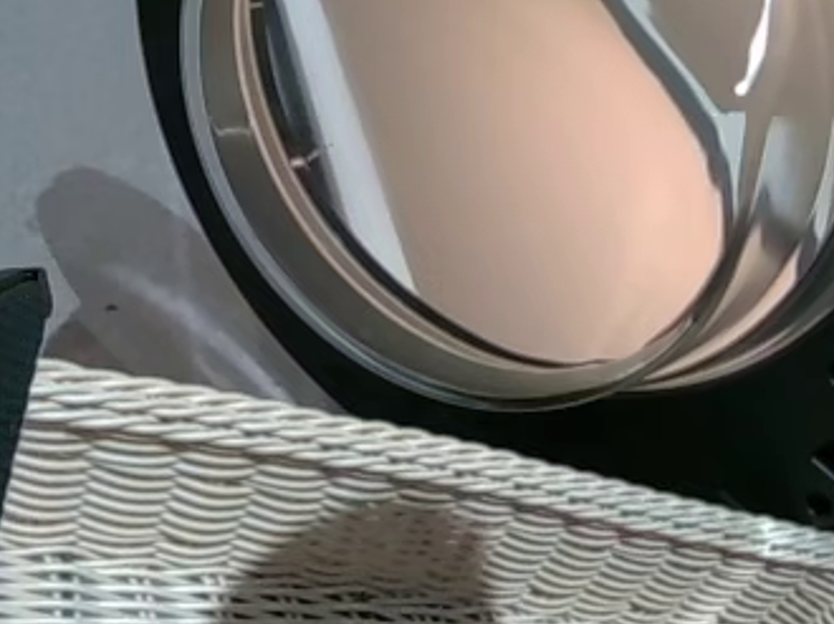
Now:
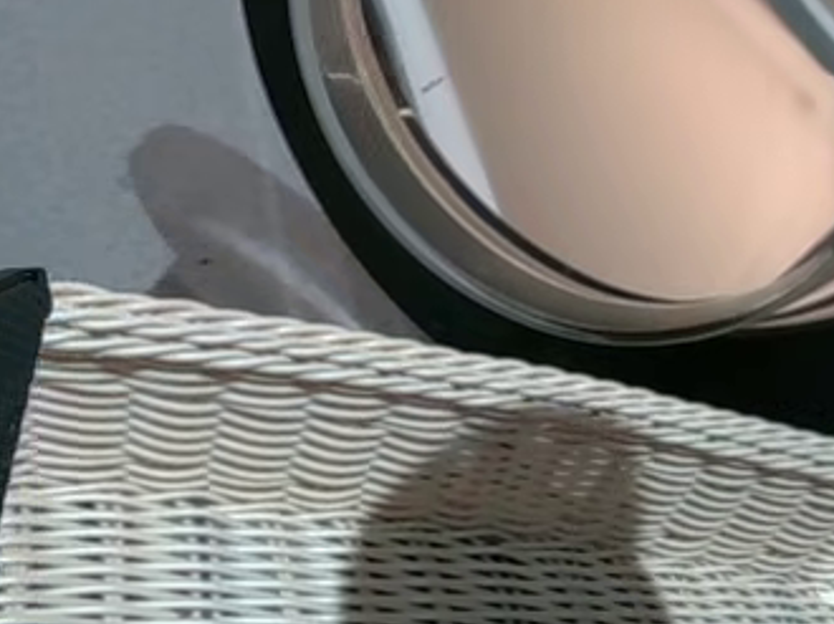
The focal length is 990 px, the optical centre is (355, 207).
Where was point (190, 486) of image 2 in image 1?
[58, 541]
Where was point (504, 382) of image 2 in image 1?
[370, 444]
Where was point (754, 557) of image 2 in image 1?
[619, 613]
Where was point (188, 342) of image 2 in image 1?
[54, 401]
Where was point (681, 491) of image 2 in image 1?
[545, 550]
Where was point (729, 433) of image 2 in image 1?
[590, 495]
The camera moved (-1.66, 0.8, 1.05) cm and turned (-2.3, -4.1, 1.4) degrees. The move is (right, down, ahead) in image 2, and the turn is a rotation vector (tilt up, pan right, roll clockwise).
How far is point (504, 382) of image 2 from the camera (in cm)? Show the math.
Same point in image 1: (370, 444)
Lens distortion: small
With the camera's turn undone = (370, 444) rotated by (2.3, 4.1, -1.4) degrees = (446, 402)
Shift in x = 446 - 504 = -58 px
Pixels from centre = 446 - 355 = 91 px
Depth = (focal length · move right - pixels from centre · move ahead) / shift = (990 · (-1.66) - 91 · 1.05) / (-58) = (-1643.4 - 95.55) / (-58) = -1738.95 / (-58) = 30.0 cm
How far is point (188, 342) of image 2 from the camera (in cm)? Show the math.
Same point in image 1: (54, 401)
Lens distortion: small
With the camera's turn undone = (54, 401) rotated by (2.3, 4.1, -1.4) degrees = (136, 363)
Shift in x = 136 - 188 = -52 px
Pixels from centre = 136 - 355 = -219 px
Depth = (focal length · move right - pixels from centre · move ahead) / shift = (990 · (-1.66) - (-219) · 1.05) / (-52) = (-1643.4 - (-229.95)) / (-52) = -1413.45 / (-52) = 27.2 cm
